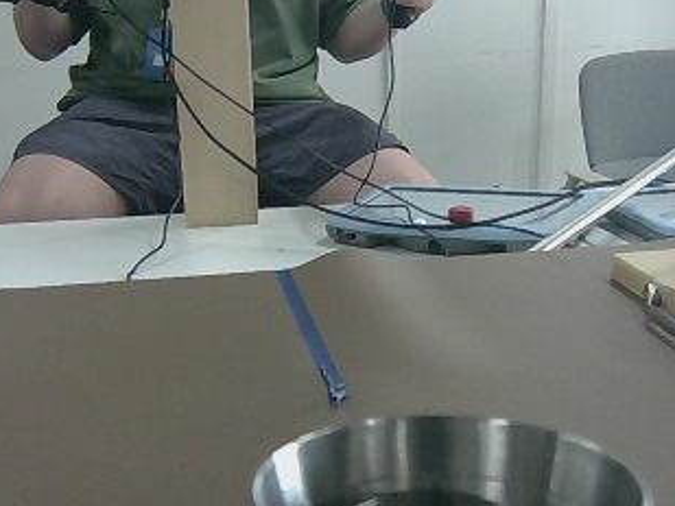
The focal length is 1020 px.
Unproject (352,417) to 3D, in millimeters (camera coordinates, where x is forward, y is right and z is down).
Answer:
(473, 7, 77)

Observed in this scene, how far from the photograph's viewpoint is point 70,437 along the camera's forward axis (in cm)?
46.5

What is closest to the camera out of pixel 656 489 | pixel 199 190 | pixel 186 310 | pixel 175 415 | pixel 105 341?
pixel 656 489

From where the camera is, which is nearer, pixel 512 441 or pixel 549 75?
pixel 512 441

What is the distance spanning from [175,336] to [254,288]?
10.0 cm

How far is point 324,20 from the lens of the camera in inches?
68.77

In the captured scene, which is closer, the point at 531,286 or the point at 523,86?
the point at 531,286

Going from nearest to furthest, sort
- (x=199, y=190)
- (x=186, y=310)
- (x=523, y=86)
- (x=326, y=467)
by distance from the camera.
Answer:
(x=326, y=467) < (x=186, y=310) < (x=199, y=190) < (x=523, y=86)

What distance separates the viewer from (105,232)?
1303 mm

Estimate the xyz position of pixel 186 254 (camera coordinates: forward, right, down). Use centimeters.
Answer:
(118.5, -17.5, 0.2)

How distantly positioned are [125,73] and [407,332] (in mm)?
1189

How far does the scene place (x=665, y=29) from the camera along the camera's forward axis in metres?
2.771

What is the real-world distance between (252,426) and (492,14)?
92.59 inches

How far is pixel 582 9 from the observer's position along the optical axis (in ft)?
8.896

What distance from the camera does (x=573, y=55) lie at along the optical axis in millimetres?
2738

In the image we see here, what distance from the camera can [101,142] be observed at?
1514mm

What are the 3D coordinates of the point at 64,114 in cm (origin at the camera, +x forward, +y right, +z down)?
(160.4, -42.4, -21.5)

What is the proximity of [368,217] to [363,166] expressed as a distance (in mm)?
337

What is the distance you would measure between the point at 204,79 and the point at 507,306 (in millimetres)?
738

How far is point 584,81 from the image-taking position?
2.372 metres

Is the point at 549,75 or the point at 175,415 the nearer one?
the point at 175,415

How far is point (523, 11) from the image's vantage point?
268.1 centimetres

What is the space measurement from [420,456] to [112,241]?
3.553ft
